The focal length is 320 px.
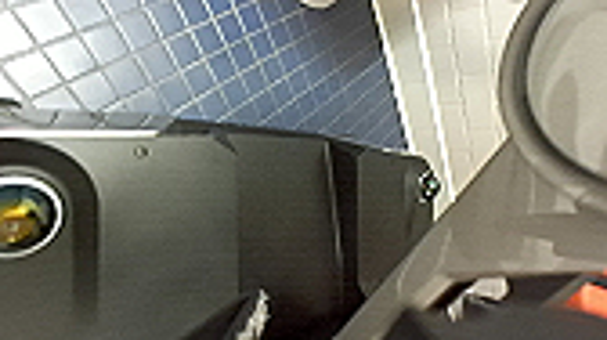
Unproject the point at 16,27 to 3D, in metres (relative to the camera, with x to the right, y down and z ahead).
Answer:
(-0.355, -0.190, 0.403)

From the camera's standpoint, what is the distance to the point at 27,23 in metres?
0.408

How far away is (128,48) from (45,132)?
32.2 cm

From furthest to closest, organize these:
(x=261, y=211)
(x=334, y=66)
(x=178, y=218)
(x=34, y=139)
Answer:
(x=334, y=66), (x=261, y=211), (x=178, y=218), (x=34, y=139)

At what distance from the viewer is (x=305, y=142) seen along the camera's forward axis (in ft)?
1.499

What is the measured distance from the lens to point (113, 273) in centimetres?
25.6

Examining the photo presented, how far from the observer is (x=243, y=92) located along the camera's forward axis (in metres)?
0.616

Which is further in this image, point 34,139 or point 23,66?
point 23,66

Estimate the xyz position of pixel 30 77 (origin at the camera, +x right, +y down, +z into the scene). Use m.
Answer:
(-0.348, -0.131, 0.416)

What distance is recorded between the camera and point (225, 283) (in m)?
0.319

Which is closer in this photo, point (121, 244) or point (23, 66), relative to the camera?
point (121, 244)

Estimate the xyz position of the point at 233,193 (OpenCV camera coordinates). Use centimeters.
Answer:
(-6.7, 1.5, 32.6)

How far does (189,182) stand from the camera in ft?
0.971

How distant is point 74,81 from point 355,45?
0.609 metres

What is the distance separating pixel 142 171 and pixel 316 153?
25.5 centimetres

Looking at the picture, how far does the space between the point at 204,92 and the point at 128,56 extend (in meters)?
0.127

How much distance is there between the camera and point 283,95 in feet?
2.220

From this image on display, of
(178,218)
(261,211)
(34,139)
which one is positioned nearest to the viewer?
(34,139)

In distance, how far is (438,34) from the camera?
0.815 metres

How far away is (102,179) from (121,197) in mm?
19

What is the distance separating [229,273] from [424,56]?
2.585ft

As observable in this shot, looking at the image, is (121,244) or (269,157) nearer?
(121,244)

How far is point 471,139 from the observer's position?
87.3 cm
